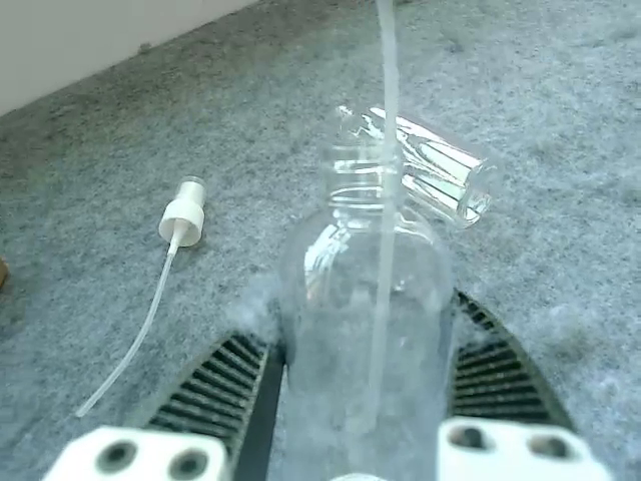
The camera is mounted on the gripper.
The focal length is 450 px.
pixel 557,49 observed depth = 35.4 cm.
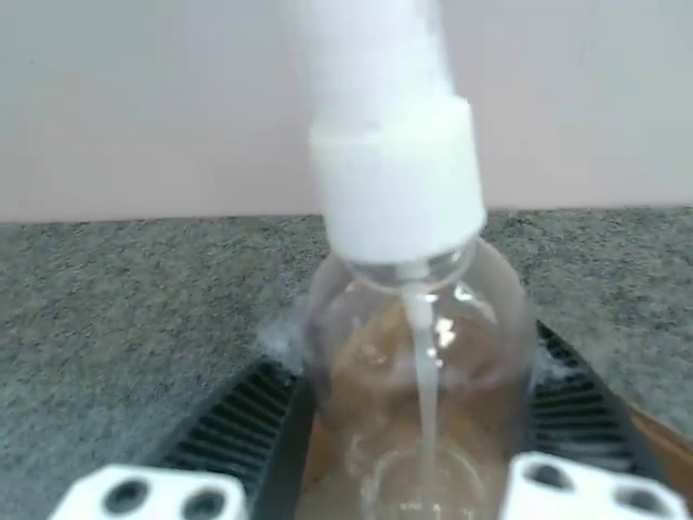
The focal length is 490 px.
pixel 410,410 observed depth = 10.8 cm.
